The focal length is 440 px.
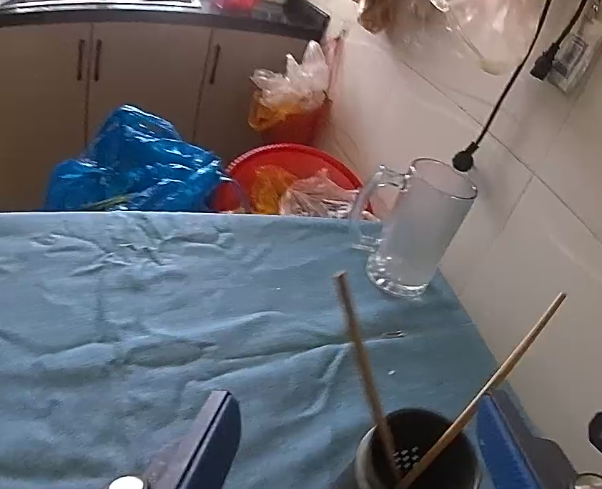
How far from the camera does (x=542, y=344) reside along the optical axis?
0.540m

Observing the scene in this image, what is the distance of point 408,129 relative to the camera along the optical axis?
856 millimetres

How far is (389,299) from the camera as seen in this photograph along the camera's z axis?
500 millimetres

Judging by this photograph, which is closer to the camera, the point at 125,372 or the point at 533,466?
the point at 533,466

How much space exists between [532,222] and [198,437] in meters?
0.593

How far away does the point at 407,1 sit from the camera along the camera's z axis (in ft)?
2.656

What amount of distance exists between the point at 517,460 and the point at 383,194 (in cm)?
88.4

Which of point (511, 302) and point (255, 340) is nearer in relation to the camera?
point (255, 340)

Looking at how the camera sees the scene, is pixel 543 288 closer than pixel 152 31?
Yes

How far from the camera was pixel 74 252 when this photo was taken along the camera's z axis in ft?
1.425

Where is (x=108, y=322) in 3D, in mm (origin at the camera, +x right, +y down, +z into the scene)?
(-182, 69, 379)

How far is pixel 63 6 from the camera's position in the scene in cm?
101.7

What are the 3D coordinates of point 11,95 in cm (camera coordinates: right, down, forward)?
(-90.7, -47.3, 108.7)

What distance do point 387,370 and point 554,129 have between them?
0.407 m

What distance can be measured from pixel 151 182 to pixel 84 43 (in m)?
0.730

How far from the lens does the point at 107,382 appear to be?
0.333m

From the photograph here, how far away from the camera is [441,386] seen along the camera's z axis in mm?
418
